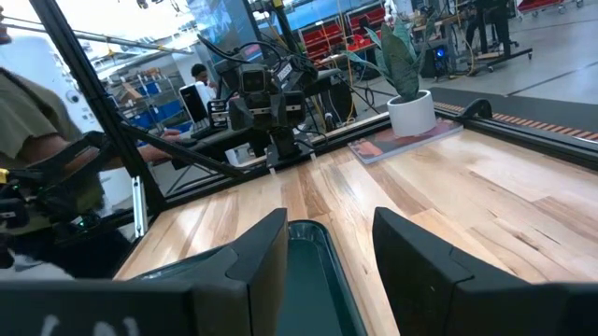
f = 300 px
How far must the end effector move forward until its tips are level with the tray at (319, 313)? Tell me briefly. 5.6 in or so.
Report the tray at (319, 313)'s offset above or below the gripper's aim line in the gripper frame. Tell me briefly. Target offset 7.4 in down.
